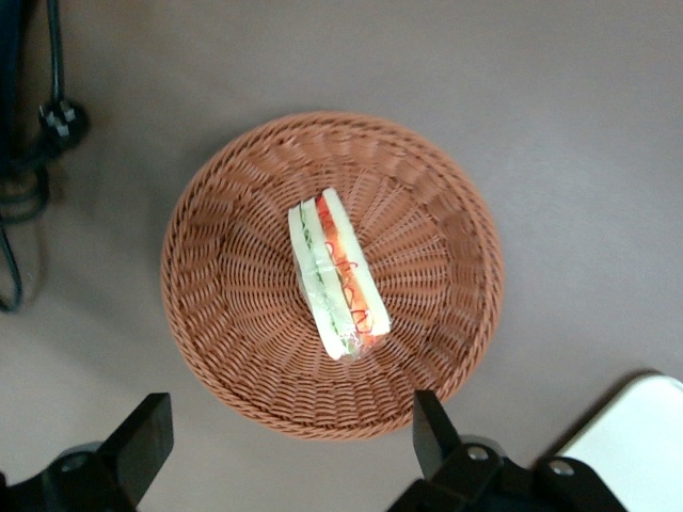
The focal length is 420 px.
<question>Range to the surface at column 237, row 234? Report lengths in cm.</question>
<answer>38.6 cm</answer>
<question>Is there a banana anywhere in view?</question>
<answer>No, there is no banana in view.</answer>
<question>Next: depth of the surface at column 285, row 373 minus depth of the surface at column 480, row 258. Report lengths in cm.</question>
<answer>7.2 cm</answer>
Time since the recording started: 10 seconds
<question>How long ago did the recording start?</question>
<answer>The recording started 10 seconds ago.</answer>
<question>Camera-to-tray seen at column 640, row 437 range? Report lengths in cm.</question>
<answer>42.7 cm</answer>
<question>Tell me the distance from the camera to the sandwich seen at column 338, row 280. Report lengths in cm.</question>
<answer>31.2 cm</answer>
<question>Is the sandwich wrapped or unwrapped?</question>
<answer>The sandwich appears to be wrapped in clear plastic.</answer>
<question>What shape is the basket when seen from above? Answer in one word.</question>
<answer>Round</answer>
